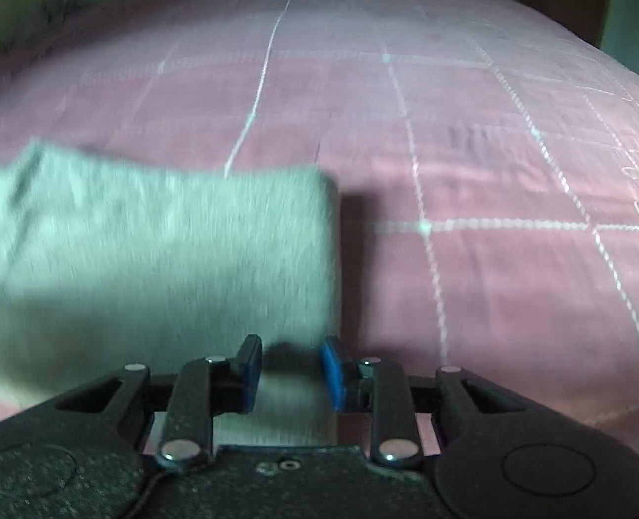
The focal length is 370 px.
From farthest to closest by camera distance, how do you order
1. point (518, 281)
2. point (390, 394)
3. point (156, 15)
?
1. point (156, 15)
2. point (518, 281)
3. point (390, 394)

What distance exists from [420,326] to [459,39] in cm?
52.7

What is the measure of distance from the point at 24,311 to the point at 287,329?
178 millimetres

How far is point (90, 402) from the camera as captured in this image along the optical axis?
7.0 cm

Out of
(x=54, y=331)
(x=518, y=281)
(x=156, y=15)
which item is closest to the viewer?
(x=54, y=331)

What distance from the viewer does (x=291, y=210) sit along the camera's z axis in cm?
23.0

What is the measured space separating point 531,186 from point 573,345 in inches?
5.70

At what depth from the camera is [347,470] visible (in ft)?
0.178

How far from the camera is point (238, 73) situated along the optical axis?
40.4 cm

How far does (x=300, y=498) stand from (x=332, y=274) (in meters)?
0.156

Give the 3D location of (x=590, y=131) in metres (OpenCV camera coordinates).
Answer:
(0.322, -0.149, 0.330)

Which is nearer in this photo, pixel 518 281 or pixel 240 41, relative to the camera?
pixel 518 281

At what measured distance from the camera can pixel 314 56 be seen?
42.8cm

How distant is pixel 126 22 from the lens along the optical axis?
2.248 feet

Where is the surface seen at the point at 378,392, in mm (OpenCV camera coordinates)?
(14, 30, 80)

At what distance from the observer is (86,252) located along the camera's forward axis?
21.7 cm

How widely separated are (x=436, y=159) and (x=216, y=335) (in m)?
0.226

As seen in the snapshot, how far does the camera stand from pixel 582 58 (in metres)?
0.516

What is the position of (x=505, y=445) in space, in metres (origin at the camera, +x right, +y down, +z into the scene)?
(0.034, 0.034, 0.055)

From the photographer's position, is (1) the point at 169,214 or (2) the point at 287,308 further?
(1) the point at 169,214

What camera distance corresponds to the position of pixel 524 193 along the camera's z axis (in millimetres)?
267

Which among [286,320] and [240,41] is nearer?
[286,320]

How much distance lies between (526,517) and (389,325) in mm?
160
